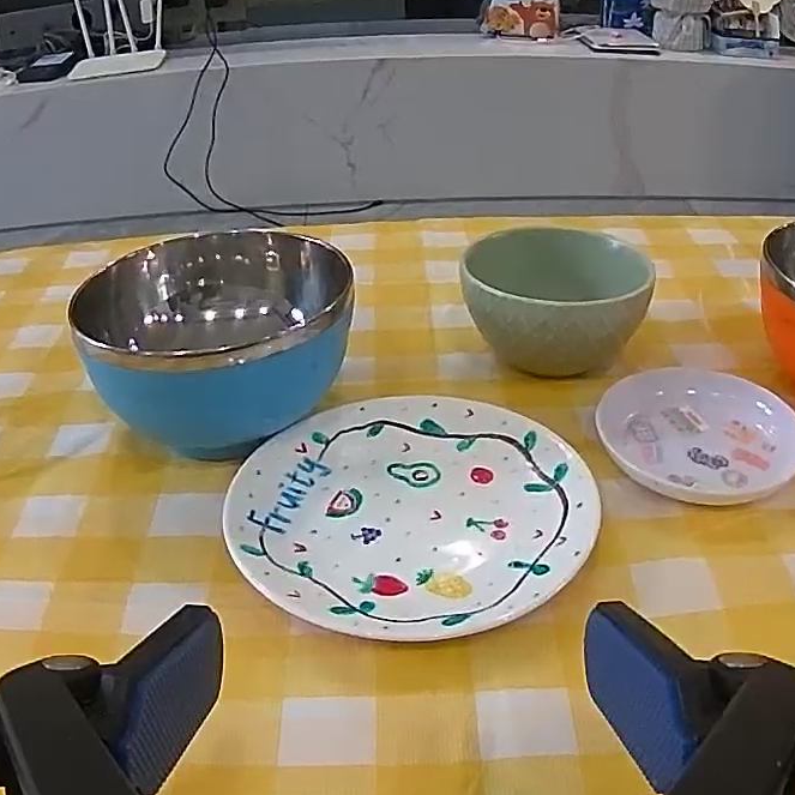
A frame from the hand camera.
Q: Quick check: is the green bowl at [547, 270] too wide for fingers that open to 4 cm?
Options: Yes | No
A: Yes
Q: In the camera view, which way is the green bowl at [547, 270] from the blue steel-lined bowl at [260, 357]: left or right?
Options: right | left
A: right
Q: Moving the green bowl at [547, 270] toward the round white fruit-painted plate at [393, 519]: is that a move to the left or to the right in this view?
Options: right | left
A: left
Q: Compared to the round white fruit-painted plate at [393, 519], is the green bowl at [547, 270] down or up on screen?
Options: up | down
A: up
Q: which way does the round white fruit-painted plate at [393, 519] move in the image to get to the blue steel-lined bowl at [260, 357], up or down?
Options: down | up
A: up
